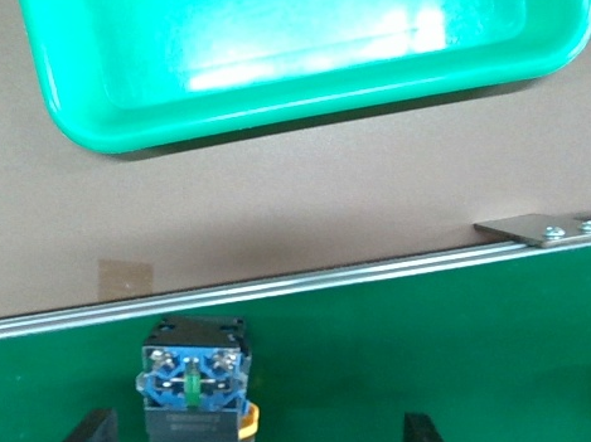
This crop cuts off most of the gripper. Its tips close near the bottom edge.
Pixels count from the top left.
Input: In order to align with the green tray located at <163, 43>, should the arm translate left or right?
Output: left
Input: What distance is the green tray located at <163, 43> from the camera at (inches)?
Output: approximately 9.5 inches
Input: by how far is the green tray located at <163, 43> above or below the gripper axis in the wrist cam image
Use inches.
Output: up 6.0 inches
